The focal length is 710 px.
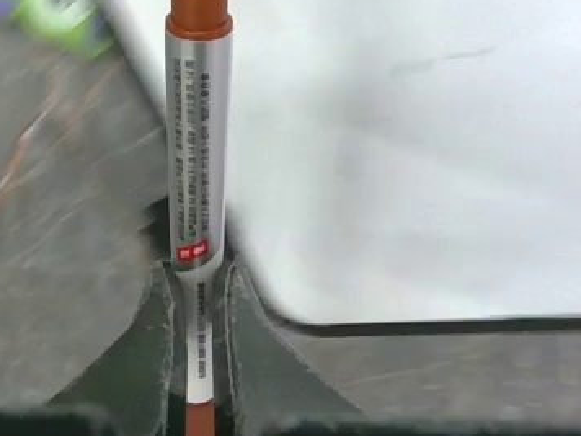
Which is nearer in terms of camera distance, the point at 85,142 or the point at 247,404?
the point at 247,404

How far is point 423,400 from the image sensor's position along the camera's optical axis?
0.335m

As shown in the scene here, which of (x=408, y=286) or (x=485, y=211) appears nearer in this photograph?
(x=485, y=211)

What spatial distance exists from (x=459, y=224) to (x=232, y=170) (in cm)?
7.0

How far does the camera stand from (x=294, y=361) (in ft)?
0.309

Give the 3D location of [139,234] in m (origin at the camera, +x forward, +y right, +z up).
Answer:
(0.256, -0.056, -0.006)

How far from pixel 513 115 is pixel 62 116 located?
0.462 feet

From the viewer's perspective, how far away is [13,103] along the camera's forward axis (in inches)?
8.79

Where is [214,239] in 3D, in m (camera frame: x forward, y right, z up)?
(0.136, -0.015, -0.004)

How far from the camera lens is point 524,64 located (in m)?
0.172

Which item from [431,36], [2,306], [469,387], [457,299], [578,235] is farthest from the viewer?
[469,387]

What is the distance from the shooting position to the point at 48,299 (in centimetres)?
25.2

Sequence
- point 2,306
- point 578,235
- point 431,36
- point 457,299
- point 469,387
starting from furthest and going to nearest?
point 469,387
point 2,306
point 457,299
point 578,235
point 431,36

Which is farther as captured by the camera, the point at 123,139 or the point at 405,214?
the point at 123,139

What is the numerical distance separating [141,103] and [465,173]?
0.363 ft

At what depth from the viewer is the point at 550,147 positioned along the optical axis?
18.3 cm

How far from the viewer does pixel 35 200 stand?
23.7 centimetres

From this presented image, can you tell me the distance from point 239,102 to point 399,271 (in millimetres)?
73

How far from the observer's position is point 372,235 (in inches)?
8.67

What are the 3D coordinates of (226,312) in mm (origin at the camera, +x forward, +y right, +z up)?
(111, -10, -15)

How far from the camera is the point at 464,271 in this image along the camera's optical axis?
21.7 cm

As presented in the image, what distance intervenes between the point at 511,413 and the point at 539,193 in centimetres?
20.0
